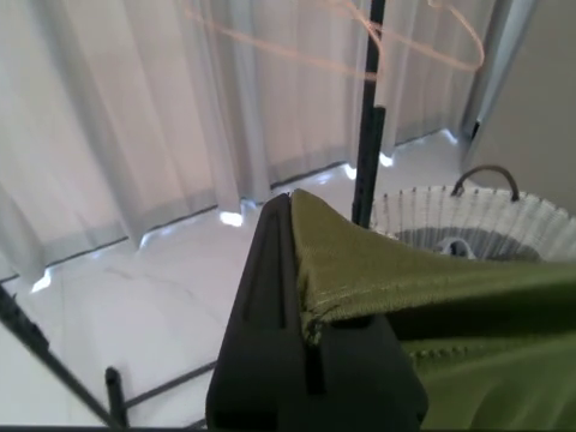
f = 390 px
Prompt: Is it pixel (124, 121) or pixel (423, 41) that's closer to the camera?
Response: pixel (124, 121)

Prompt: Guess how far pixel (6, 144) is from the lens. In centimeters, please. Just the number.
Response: 114

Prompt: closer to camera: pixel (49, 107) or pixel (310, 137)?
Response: pixel (49, 107)

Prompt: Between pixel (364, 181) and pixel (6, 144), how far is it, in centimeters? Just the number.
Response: 109

